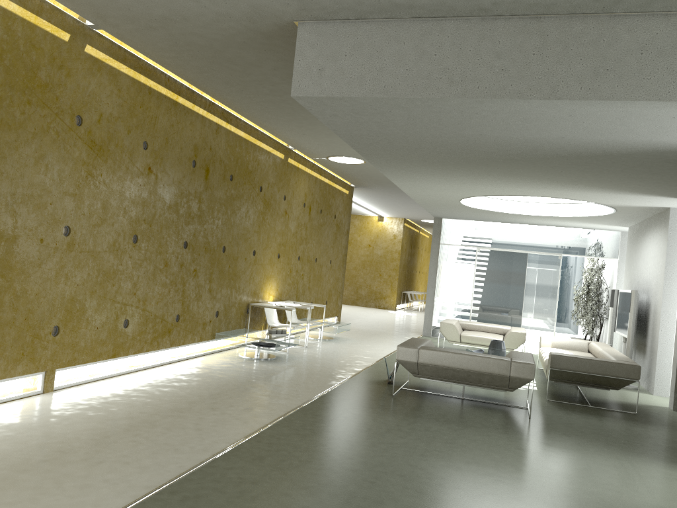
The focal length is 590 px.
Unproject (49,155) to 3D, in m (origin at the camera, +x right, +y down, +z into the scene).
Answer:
(-2.46, -0.84, 4.99)

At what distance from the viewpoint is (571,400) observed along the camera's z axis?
7.35 metres

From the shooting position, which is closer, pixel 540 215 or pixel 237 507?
pixel 237 507

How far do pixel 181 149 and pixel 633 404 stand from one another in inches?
255

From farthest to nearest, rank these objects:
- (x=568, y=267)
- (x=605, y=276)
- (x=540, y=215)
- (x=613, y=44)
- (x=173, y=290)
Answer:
1. (x=568, y=267)
2. (x=605, y=276)
3. (x=540, y=215)
4. (x=173, y=290)
5. (x=613, y=44)

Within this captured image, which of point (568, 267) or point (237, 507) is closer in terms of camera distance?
point (237, 507)

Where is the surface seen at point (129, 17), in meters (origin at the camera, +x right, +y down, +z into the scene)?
(-1.77, -2.00, 4.97)

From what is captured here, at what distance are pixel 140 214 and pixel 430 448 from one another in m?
3.81

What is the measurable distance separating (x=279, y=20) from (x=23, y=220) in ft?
8.67

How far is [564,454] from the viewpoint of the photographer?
16.1 ft

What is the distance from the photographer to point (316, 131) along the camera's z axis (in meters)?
8.58

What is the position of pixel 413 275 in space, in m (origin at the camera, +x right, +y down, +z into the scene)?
(3.06, 0.88, 23.90)

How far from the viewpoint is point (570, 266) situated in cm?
1819

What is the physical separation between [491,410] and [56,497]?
177 inches

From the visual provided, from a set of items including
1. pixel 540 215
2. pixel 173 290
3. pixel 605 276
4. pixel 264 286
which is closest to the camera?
pixel 173 290

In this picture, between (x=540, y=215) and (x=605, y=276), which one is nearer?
(x=540, y=215)

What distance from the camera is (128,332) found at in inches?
246

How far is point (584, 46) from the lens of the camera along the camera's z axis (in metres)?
4.09

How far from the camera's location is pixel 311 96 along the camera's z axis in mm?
4650

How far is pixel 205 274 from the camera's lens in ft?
25.3

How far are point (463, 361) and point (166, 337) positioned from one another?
3456mm

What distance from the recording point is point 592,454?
5004 mm

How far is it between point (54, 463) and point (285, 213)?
22.7 feet
